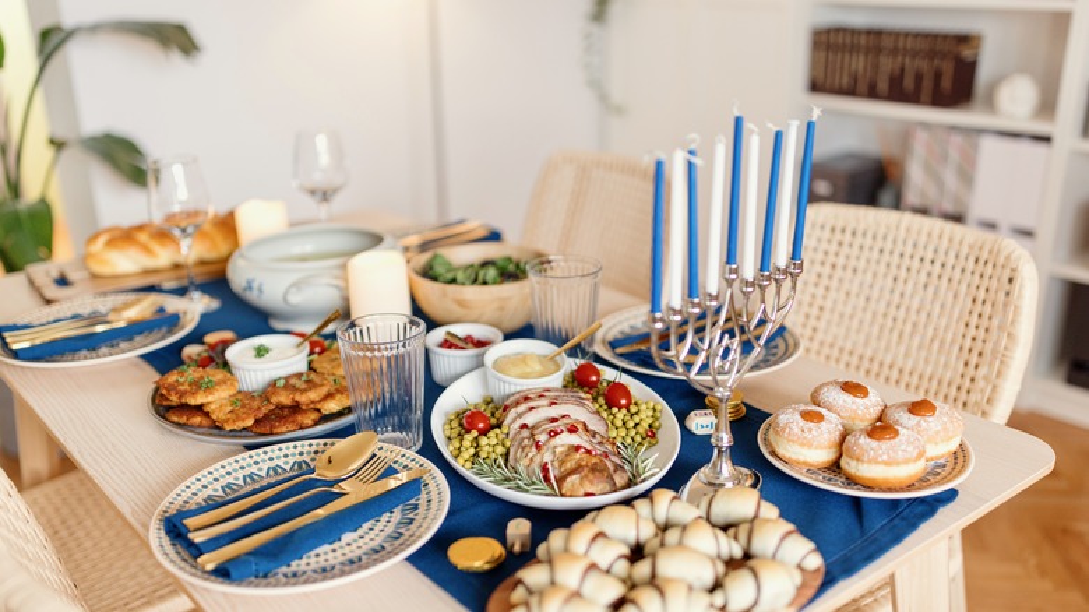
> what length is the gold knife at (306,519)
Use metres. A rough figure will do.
0.2 m
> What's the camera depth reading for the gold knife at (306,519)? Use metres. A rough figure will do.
1.3 m
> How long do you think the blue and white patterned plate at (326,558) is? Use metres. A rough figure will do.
0.3 m
